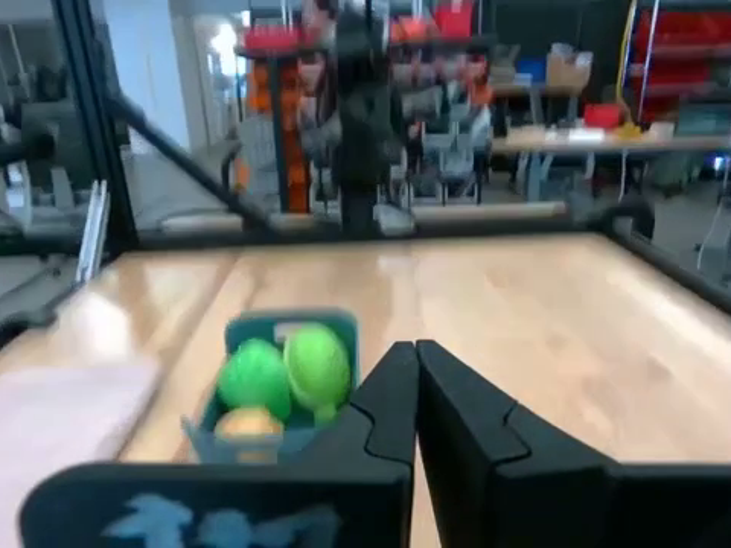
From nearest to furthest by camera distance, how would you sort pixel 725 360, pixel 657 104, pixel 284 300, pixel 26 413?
1. pixel 26 413
2. pixel 725 360
3. pixel 284 300
4. pixel 657 104

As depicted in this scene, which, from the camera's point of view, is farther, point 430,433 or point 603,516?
point 430,433

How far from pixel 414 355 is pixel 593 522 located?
0.059 meters

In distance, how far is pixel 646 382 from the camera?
0.387 metres

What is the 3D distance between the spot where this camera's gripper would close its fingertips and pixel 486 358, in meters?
0.337

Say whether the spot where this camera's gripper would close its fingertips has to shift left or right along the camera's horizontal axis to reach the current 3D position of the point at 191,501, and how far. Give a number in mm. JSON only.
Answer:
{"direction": "left", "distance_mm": 23}

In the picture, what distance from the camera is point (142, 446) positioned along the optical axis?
0.331 m

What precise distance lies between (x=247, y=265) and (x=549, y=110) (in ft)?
10.640

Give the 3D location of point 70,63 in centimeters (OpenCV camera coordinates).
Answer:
(-37.7, -27.0, 62.2)

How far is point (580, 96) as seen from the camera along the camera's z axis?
333.3 cm

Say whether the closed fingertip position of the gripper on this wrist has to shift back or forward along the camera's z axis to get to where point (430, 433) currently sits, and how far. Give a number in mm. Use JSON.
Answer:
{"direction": "back", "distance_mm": 24}

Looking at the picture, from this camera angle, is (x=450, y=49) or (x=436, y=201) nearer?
(x=450, y=49)

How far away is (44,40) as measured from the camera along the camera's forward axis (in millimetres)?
3663

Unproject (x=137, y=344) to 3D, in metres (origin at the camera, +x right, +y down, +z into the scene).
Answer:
(-0.218, 0.068, 0.468)

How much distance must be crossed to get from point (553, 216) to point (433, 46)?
1409 mm

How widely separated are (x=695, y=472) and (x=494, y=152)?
222.2 cm

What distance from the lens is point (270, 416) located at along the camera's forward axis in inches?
12.55

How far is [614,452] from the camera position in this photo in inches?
12.39

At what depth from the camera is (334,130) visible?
1.862 feet

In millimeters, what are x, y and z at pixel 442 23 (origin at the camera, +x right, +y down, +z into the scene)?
(306, -996, 1947)

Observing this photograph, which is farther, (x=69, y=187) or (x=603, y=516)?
(x=69, y=187)

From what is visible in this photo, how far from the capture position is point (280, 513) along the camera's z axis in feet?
0.114

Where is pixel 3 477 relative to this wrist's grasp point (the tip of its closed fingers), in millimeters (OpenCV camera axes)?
(-224, 101, 177)

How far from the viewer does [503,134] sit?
2189 millimetres

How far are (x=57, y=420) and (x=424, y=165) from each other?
6.322ft

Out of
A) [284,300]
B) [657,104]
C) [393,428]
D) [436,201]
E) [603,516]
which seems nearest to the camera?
[603,516]

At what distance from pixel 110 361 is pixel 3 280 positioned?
265.6 centimetres
